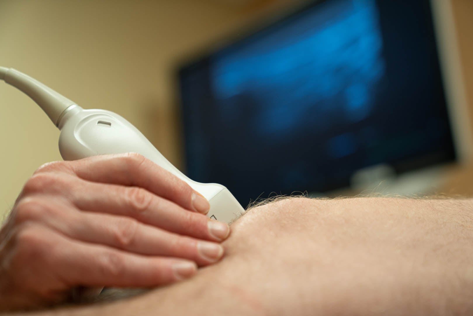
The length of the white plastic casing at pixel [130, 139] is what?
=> close to 9.8 cm
